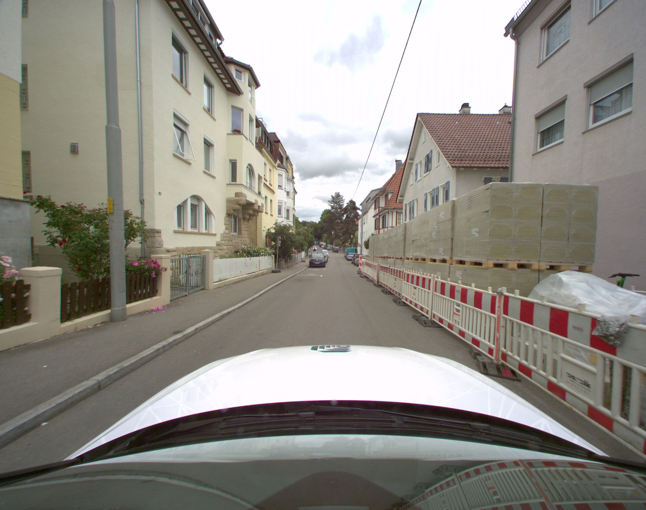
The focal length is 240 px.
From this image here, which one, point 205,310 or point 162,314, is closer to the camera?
point 162,314

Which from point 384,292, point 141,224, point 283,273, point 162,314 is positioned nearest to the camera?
point 162,314

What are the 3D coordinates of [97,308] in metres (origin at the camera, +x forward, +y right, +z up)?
(4.81, -4.58, -1.09)

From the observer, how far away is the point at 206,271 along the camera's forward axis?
8.83 m

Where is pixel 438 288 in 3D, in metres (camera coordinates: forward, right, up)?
(5.13, 2.36, -0.73)

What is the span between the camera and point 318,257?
27.2 metres

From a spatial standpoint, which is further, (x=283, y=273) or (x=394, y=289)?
(x=283, y=273)

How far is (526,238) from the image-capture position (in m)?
3.85

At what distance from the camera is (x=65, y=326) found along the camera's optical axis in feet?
13.6

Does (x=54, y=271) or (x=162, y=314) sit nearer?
(x=54, y=271)

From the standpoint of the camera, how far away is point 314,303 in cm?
751

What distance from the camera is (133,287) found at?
565 cm

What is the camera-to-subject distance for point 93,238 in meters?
5.67

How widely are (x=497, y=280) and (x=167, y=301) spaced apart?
7.73m

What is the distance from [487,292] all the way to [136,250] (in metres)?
10.9

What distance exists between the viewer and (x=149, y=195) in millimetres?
8808

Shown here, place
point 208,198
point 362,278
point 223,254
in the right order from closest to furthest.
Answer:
point 208,198 → point 223,254 → point 362,278

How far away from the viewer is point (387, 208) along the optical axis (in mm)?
29725

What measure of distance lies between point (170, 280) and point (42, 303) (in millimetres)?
3045

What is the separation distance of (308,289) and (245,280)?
4.25 m

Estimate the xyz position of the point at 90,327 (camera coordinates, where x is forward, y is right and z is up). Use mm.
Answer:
(4513, -4433, -1356)

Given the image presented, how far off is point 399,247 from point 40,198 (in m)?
10.4

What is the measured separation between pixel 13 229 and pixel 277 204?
23620 mm
